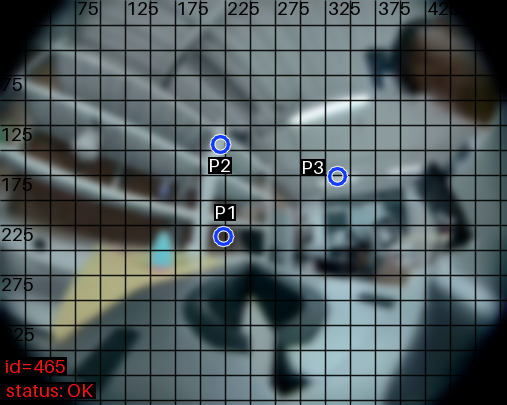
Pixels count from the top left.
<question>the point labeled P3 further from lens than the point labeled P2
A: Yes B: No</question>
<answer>A</answer>
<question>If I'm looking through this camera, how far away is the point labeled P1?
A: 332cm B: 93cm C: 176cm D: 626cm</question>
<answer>C</answer>
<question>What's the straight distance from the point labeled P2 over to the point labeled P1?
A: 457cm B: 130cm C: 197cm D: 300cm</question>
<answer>B</answer>
